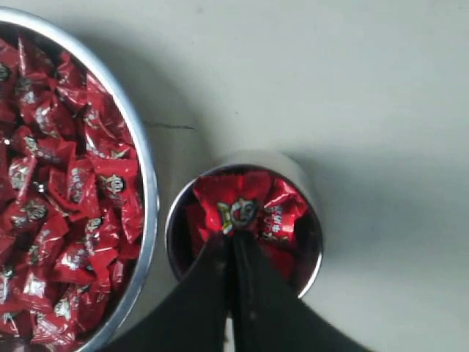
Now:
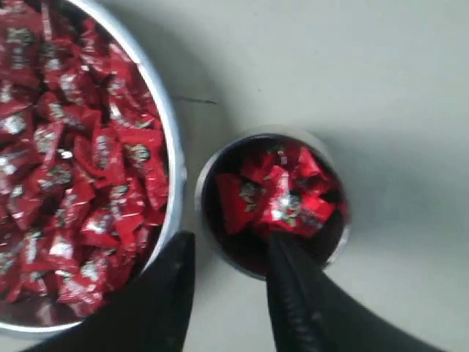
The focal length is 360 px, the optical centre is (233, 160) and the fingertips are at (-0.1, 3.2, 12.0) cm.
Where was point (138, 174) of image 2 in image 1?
[113, 206]
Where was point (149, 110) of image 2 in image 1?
[125, 139]
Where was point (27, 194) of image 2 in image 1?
[1, 231]
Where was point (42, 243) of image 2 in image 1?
[15, 282]
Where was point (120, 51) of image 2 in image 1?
[96, 82]
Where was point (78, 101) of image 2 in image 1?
[53, 134]
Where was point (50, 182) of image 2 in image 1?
[24, 218]
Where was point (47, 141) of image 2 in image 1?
[21, 175]
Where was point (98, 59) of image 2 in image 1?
[74, 91]
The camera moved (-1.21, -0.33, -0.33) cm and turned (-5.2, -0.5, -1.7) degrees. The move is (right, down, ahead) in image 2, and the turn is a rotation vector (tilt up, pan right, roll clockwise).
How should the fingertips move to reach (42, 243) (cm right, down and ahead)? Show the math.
In image 1: (15, 282)
Lens distortion: small
Without the rotation = (15, 282) rotated by (5.2, 0.5, 1.7) degrees = (22, 240)
Shift in x = 22 − 42 = -20 px
Pixels from centre = 22 − 233 = -211 px
Depth = (focal length × move right − pixels from centre × move ahead) / shift = (360 × (-1.21) − (-211) × (-0.33)) / (-20) = (-435.6 − 69.63) / (-20) = -505.23 / (-20) = 25.3 cm
Right of the camera ≈ -13.2 cm
Down from the camera ≈ 5.8 cm
From the fingertips = (right, down, depth) − fingertips = (-13.2, 5.8, 25.3) − (-0.1, 3.2, 12.0) = (-13.1, 2.6, 13.3) cm
Is that point where the fingertips would close? no
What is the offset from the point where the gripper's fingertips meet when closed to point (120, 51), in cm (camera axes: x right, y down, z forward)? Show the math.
In image 1: (96, 82)
Lens distortion: small
Without the rotation = (96, 82) rotated by (5.2, 0.5, 1.7) degrees = (99, 43)
Shift in x = 99 − 120 = -21 px
Pixels from centre = 99 − 233 = -134 px
Depth = (focal length × move right − pixels from centre × move ahead) / shift = (360 × (-1.21) − (-134) × (-0.33)) / (-21) = (-435.6 − 44.22) / (-21) = -479.82 / (-21) = 22.8 cm
Right of the camera ≈ -7.1 cm
Down from the camera ≈ -6.8 cm
From the fingertips = (right, down, depth) − fingertips = (-7.1, -6.8, 22.8) − (-0.1, 3.2, 12.0) = (-7.0, -10.0, 10.8) cm
Is that point where the fingertips would close? no
